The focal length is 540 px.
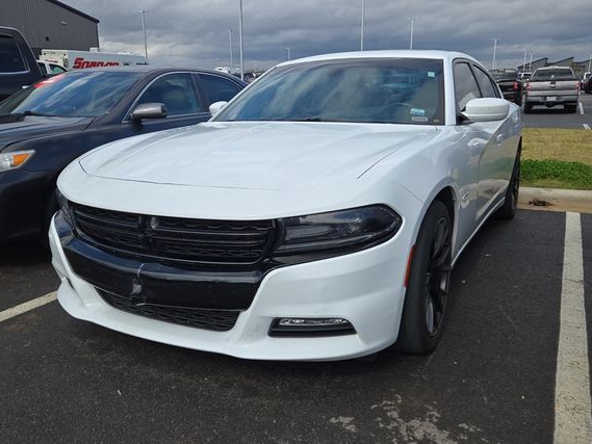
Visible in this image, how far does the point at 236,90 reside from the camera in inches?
247

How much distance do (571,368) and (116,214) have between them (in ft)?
7.09

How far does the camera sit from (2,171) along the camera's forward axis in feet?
12.1

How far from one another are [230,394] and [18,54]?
6630 millimetres

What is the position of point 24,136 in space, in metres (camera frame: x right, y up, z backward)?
(-1.95, 0.61, -3.88)

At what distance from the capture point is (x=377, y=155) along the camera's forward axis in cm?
242

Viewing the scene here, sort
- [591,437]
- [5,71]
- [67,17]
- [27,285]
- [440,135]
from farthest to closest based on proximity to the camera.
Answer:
[67,17] → [5,71] → [27,285] → [440,135] → [591,437]

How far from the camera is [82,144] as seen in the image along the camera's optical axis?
163 inches

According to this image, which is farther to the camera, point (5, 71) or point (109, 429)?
point (5, 71)

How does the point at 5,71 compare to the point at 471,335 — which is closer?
the point at 471,335

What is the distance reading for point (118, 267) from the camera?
7.38ft

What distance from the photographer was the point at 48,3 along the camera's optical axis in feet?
156

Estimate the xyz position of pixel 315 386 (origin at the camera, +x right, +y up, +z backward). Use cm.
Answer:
(9, -72, -233)

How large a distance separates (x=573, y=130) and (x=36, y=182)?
10.1 metres

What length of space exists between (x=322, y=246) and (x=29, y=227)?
2.68 m

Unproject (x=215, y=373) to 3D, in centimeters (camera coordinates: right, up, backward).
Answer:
(-36, -69, -244)

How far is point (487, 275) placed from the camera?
3.70 metres

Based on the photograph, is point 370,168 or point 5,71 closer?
point 370,168

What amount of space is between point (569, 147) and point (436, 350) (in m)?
7.15

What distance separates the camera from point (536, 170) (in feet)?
21.6

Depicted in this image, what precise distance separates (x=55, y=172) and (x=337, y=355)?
9.09ft

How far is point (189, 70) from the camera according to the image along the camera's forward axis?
18.6 feet

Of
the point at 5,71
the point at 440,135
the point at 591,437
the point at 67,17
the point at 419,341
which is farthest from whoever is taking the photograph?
the point at 67,17
